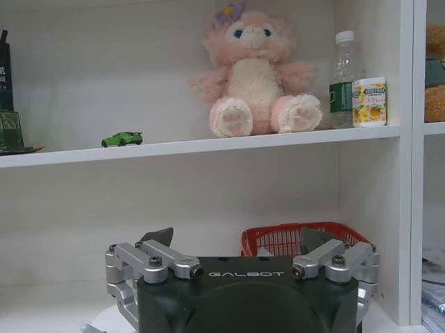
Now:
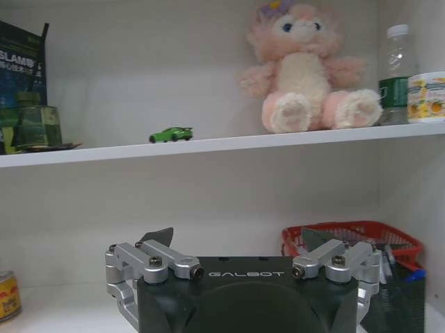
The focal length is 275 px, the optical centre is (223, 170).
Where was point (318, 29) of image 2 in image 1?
[267, 35]
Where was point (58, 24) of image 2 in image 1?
[21, 30]
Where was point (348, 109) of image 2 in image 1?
[288, 114]
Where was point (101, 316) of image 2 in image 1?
[61, 315]
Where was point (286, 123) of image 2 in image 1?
[228, 127]
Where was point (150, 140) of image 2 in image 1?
[102, 144]
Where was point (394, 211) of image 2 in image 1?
[351, 213]
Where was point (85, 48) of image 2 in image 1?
[49, 54]
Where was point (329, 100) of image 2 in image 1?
[274, 105]
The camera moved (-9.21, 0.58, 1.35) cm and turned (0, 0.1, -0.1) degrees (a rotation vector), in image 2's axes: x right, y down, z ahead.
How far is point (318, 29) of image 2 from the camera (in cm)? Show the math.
In image 1: (267, 35)
Lens distortion: small
Corrected for the turn = (267, 35) rotated by (0, -0.1, 0.1) degrees = (267, 35)
Disparity in x = 267 - 318 = -51 px
Pixels from centre = 267 - 223 = 44 px
Depth = (focal length × move right - pixels from centre × move ahead) / disparity = (275 × (-9.21) - 44 × 1.35) / (-51) = (-2532.75 - 59.4) / (-51) = -2592.15 / (-51) = 50.8 cm
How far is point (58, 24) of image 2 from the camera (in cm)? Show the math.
In image 1: (21, 30)
Lens distortion: small
Corrected for the turn = (21, 30) rotated by (0, -0.1, 0.1) degrees = (21, 29)
Disparity in x = 21 - 58 = -37 px
Pixels from centre = 21 - 223 = -202 px
Depth = (focal length × move right - pixels from centre × move ahead) / disparity = (275 × (-9.21) - (-202) × 1.35) / (-37) = (-2532.75 - (-272.7)) / (-37) = -2260.05 / (-37) = 61.1 cm
